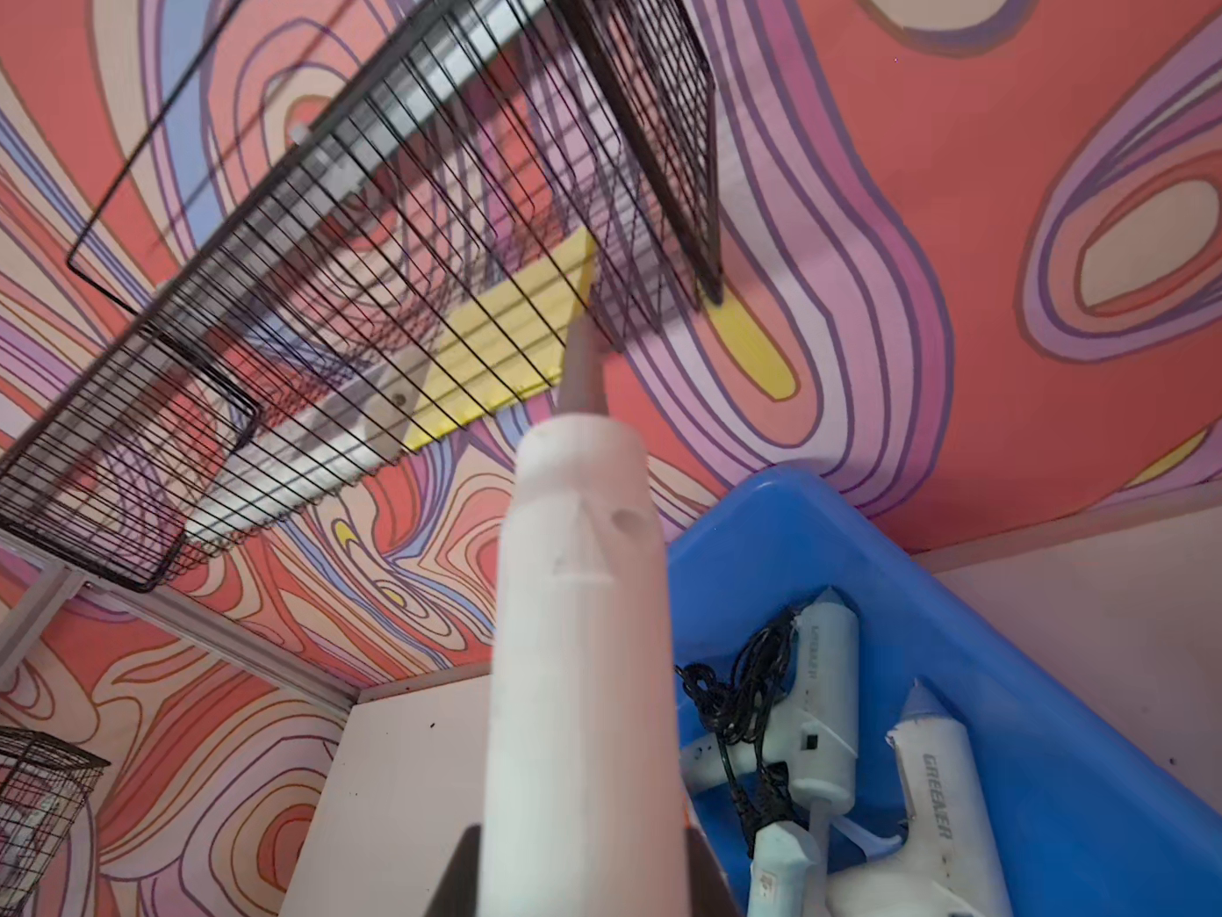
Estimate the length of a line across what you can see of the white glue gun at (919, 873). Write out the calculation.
Real span: about 9.7 cm
Edges: (826, 897), (997, 854)
Span in the image = sqrt((997 - 826)^2 + (897 - 854)^2) = 176 px
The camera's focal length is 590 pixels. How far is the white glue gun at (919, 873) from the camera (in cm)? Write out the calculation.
Distance from the camera = focal length * real span / span in the image = 590 * 9.7 / 176 = 32.5 cm
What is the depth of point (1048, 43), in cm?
26.4
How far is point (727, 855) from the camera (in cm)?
8.8
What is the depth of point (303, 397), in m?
0.491
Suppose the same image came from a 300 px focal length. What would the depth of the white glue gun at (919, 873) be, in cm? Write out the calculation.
Distance from the camera = focal length * real span / span in the image = 300 * 9.7 / 176 = 16.5 cm
